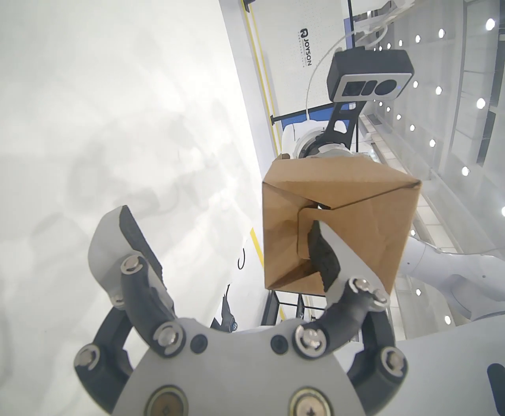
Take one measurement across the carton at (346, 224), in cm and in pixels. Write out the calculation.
Actual size ≈ 8.7 cm
Edge pixels: (263, 225), (411, 224)
Size in the image = √((411 - 263)² + (225 - 224)²) = 148 px
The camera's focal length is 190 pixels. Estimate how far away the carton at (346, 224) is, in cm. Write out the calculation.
Distance from the camera = focal length · actual size / size in the image = 190 · 8.7 / 148 = 11.2 cm
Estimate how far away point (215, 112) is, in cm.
39.5
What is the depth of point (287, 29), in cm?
215.0
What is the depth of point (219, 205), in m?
0.404
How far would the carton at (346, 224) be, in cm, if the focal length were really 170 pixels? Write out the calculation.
Distance from the camera = focal length · actual size / size in the image = 170 · 8.7 / 148 = 10.0 cm
